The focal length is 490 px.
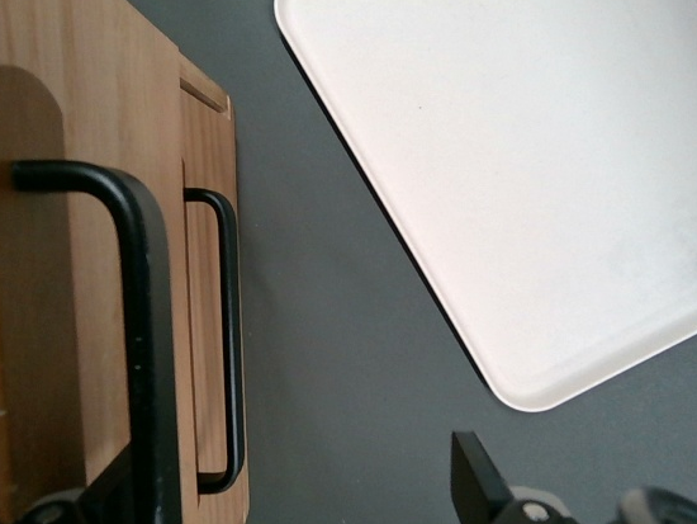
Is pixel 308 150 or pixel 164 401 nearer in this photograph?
pixel 164 401

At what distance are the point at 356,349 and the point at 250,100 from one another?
21.0 cm

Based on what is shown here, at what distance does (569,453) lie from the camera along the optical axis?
1.255 feet

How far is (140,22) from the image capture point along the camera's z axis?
21.1 cm

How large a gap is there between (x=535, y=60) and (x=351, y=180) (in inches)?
6.23

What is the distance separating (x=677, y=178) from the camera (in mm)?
359

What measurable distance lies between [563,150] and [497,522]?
1.069 feet

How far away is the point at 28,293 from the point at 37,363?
19mm

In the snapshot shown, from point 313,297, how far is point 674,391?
284mm

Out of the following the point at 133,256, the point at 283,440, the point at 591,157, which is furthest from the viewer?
the point at 283,440

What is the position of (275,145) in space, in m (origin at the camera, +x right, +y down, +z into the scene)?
(-0.056, -0.090, 0.376)

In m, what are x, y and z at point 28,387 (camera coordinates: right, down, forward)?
(-0.084, 0.033, 0.124)

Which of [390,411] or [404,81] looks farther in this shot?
[390,411]

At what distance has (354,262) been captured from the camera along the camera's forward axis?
38.0 cm

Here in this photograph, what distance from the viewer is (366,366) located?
1.271 feet

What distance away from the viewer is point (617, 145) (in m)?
0.360

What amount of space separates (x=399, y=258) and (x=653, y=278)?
0.188 meters

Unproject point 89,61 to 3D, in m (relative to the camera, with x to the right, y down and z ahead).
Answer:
(-0.090, -0.070, 0.168)

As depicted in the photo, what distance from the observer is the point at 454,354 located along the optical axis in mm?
382

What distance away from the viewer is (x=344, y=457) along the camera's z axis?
396 millimetres

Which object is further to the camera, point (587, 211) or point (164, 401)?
point (587, 211)

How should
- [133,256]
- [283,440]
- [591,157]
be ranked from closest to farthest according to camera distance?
1. [133,256]
2. [591,157]
3. [283,440]

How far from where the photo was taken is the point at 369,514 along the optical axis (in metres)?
0.399
